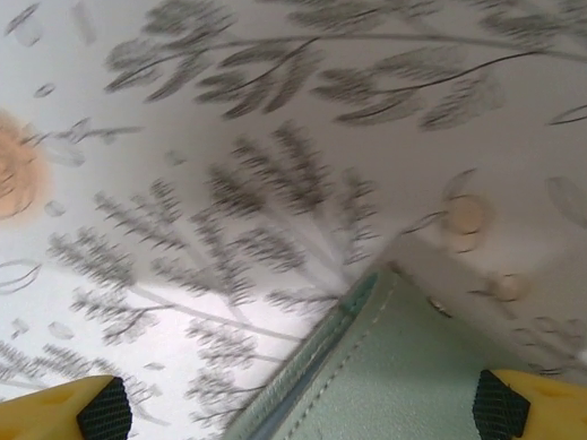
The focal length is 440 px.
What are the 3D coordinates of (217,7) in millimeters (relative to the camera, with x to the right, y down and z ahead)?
(-16, -46, 95)

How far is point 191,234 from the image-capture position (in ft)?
0.364

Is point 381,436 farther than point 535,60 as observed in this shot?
Yes

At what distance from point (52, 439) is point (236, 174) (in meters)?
0.063

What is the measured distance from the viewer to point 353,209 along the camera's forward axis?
0.335 ft

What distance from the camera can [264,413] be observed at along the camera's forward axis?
0.397 feet

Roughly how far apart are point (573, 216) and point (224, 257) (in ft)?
0.264

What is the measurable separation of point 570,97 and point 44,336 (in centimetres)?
14.7

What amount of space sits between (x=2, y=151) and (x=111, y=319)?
0.172ft

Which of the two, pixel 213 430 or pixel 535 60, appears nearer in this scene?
pixel 535 60

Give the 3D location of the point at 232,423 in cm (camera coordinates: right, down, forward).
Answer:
(-1.8, 5.8, 12.5)

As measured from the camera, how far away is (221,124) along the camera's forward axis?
102 millimetres

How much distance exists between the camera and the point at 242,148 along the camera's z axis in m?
0.103

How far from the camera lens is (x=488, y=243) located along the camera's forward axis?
99mm

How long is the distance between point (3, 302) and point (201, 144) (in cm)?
7.9

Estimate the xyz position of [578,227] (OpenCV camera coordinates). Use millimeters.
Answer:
(62, 2, 95)

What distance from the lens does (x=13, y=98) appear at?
0.109 metres

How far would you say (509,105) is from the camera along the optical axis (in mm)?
91

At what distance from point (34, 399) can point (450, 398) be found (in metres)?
0.090

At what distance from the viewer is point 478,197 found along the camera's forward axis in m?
0.097
